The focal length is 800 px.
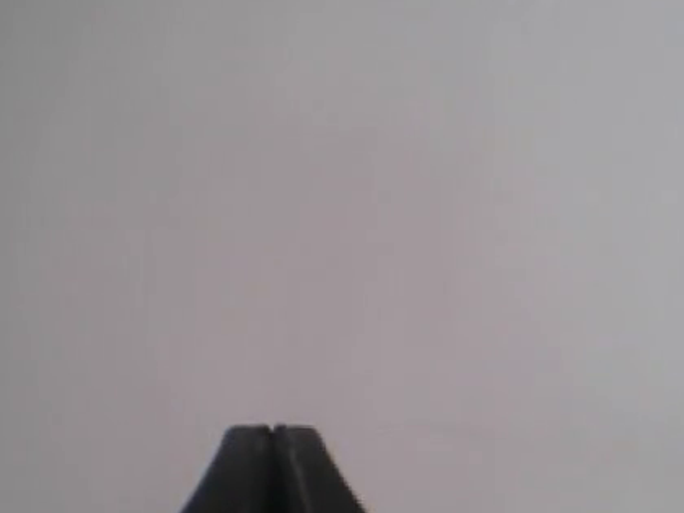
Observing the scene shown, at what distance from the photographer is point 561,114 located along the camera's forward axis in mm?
603

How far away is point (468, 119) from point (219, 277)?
0.214m

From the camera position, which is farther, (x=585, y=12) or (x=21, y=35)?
(x=585, y=12)

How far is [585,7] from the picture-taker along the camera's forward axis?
0.608 metres

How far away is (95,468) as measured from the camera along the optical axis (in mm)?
559

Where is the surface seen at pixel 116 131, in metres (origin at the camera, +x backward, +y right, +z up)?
(-0.568, -0.162, 0.091)

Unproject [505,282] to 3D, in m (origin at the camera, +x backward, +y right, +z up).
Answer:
(-0.596, 0.118, -0.019)

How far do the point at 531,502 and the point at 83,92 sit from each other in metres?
0.438

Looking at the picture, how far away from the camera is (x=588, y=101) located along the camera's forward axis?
0.606 meters

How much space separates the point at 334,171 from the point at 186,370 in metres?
0.180

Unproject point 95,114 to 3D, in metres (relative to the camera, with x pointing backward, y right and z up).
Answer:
(-0.567, -0.177, 0.102)

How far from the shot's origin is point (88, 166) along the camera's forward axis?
1.856 feet

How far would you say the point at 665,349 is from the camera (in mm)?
607

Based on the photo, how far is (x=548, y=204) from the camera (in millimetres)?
601

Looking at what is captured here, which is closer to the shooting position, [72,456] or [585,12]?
[72,456]

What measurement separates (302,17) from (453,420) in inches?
12.30

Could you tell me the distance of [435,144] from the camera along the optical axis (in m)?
0.593

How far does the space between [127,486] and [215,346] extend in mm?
118

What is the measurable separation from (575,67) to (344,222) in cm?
20.2

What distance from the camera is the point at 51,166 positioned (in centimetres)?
56.3
